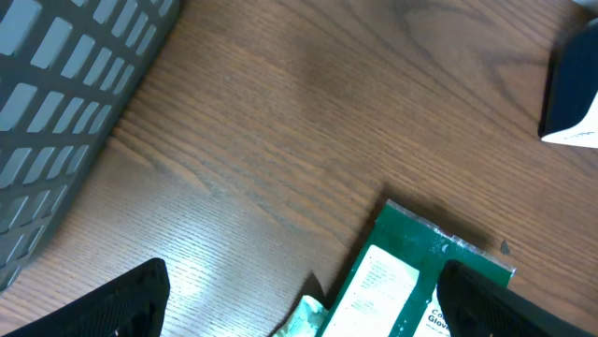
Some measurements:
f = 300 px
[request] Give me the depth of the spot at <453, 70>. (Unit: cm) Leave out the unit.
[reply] 32.0
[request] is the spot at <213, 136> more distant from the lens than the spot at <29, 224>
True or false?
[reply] true
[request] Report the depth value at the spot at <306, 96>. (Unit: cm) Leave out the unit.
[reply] 30.6
